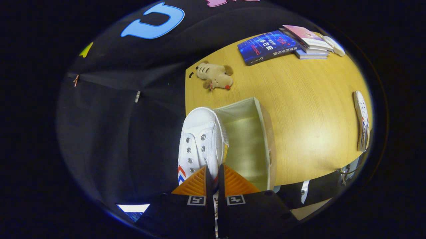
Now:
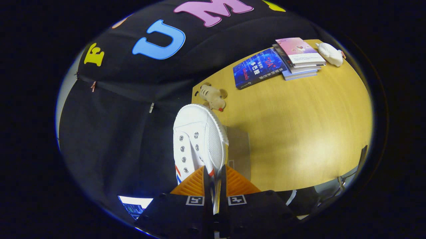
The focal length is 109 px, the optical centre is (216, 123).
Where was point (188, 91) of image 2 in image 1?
[180, 75]
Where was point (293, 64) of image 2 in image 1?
[308, 45]
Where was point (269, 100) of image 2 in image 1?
[287, 77]
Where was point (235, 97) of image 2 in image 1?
[244, 73]
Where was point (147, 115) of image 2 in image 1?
[133, 106]
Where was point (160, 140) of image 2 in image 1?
[149, 134]
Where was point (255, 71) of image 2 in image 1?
[267, 47]
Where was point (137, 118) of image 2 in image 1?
[122, 109]
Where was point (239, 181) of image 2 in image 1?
on the gripper
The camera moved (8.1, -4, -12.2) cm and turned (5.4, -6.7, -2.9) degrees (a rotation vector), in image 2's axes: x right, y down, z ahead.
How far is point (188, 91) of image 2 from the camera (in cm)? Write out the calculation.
In image 1: (180, 75)
Lens distortion: too large to triangulate
Depth ~ 99.4 cm
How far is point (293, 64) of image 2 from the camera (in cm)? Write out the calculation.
In image 1: (308, 45)
Lens distortion: too large to triangulate
Depth ~ 27.1 cm
